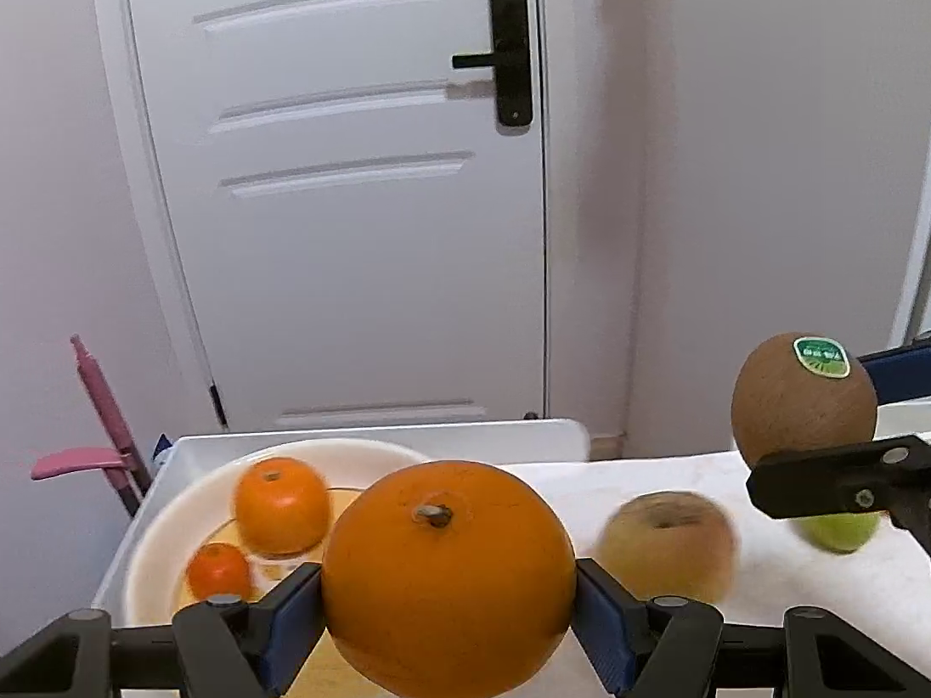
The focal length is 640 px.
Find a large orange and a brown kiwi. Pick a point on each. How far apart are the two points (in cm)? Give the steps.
Large orange: pixel (450, 568), depth ≈ 12.2 cm
Brown kiwi: pixel (786, 407), depth ≈ 16.1 cm
Offset in the image plane ≈ 10.0 cm
Depth offset = 16.1 - 12.2 = 3.9 cm
Total distance = √(offset in the image plane² + depth offset²) = √(10.0² + 3.9²) = 10.7 cm
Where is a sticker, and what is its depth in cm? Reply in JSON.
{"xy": [823, 357], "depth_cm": 16.7}
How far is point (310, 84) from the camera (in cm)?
103.1
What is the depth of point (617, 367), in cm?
139.5
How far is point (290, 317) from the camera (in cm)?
131.8
